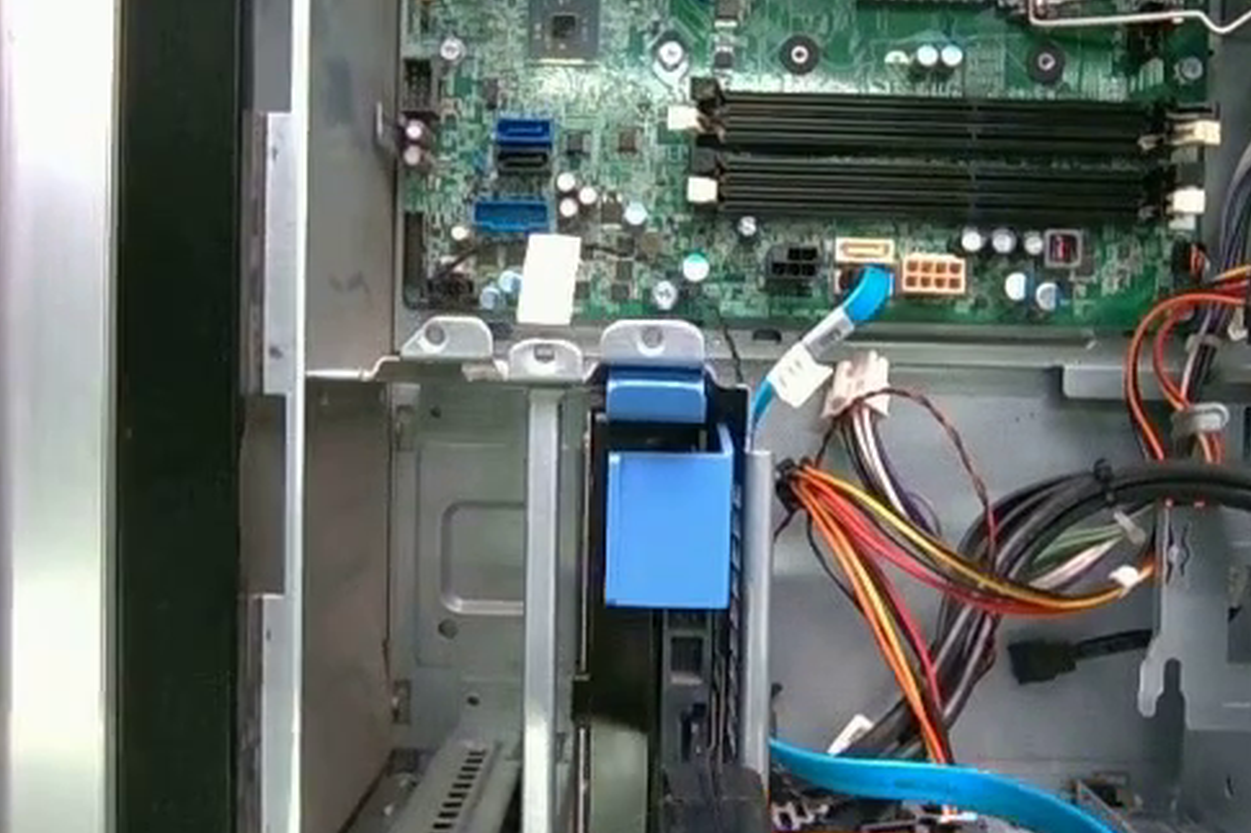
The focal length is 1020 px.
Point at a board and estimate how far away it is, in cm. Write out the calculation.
Pixel: (586, 34)
Opposite edges: (403, 50), (1205, 57)
Span in pixels = sqrt((1205 - 403)^2 + (57 - 50)^2) = 802 px
Real span: about 24.2 cm
Depth = focal length * real span / span in pixels = 1020 * 24.2 / 802 = 30.8 cm
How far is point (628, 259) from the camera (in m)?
0.31
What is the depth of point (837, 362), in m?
0.32
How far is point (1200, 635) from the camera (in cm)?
26.9
